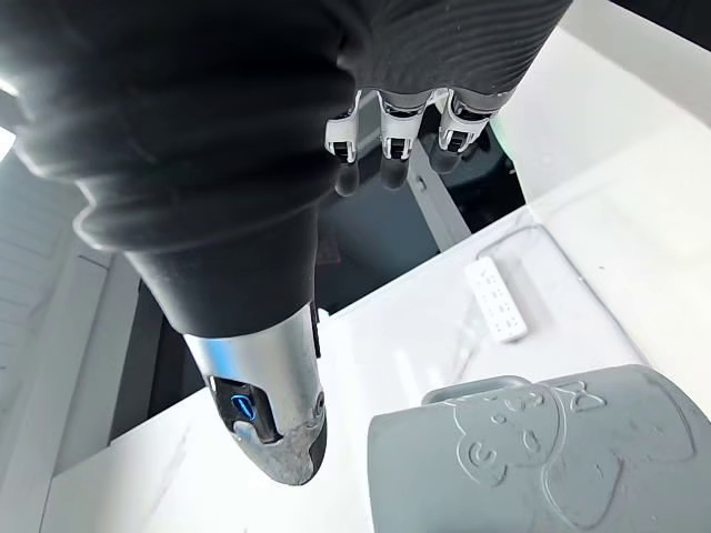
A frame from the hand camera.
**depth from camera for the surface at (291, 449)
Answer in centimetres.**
~7.7cm

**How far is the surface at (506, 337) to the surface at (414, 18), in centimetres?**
~74.8cm

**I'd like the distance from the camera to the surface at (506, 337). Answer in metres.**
~0.716m

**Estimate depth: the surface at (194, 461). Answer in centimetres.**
~99.6cm

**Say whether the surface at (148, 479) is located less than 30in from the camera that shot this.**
nope

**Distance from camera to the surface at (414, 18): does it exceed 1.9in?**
yep

